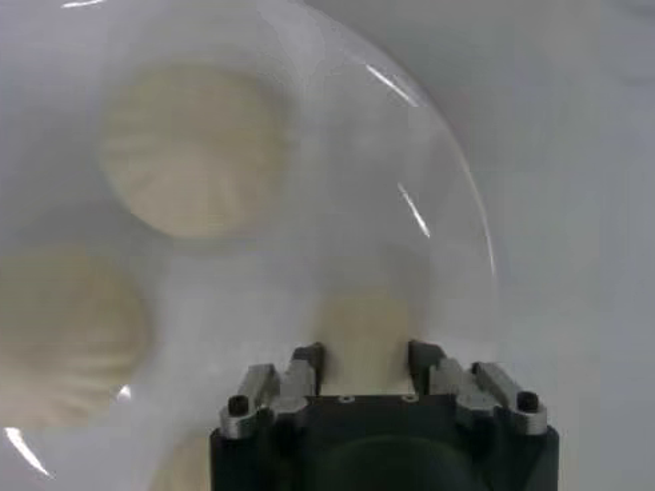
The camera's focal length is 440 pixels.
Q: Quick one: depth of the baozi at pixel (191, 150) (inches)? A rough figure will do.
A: 9 inches
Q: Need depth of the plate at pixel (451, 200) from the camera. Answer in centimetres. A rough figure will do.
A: 24 centimetres
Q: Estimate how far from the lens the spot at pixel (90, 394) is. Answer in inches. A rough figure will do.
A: 8 inches
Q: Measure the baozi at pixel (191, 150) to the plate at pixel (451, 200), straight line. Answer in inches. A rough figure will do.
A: 5 inches
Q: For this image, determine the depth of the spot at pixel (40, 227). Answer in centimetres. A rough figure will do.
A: 21 centimetres
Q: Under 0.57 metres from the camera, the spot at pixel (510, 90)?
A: yes
